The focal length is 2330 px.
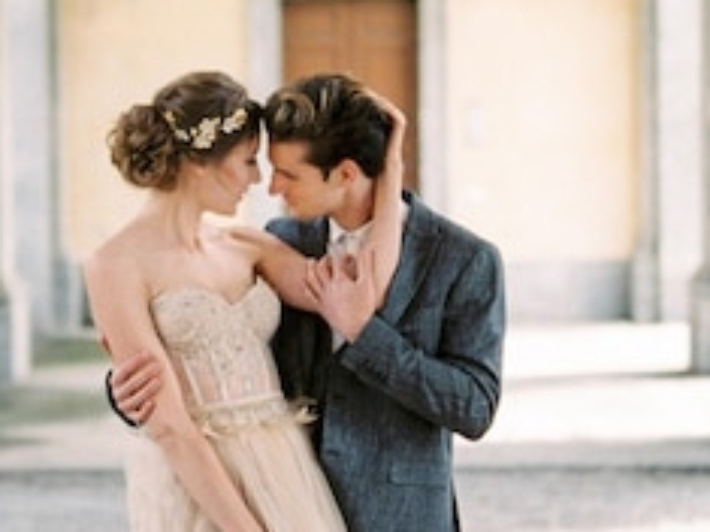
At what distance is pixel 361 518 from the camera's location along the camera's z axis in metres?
4.17

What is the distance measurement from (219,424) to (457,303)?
472 millimetres

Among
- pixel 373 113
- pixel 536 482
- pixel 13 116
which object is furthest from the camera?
pixel 13 116

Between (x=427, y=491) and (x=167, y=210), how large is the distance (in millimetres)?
684

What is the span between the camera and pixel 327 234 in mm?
4282

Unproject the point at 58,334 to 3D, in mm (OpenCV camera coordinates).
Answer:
(-2129, 492, 16725)

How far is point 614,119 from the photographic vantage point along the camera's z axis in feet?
57.8

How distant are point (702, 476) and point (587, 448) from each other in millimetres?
930

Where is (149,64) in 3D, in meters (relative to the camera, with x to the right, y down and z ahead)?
(-1.55, -1.51, 17.49)

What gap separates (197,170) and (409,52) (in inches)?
546

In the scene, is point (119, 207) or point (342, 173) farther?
point (119, 207)

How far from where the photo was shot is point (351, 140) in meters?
3.97

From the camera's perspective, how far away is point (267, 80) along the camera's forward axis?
57.2 feet

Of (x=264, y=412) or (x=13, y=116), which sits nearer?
(x=264, y=412)

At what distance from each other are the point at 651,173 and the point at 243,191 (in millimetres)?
13333

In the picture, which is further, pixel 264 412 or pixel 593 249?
pixel 593 249

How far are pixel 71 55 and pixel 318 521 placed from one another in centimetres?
1359

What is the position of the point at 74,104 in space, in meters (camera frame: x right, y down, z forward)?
(-2.11, -1.21, 17.42)

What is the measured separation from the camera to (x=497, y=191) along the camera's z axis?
1763cm

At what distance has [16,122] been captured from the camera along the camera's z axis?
54.0ft

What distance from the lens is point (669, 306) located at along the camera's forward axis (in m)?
17.2

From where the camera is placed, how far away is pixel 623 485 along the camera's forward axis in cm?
1025

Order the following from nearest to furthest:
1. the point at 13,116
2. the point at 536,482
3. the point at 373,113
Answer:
1. the point at 373,113
2. the point at 536,482
3. the point at 13,116
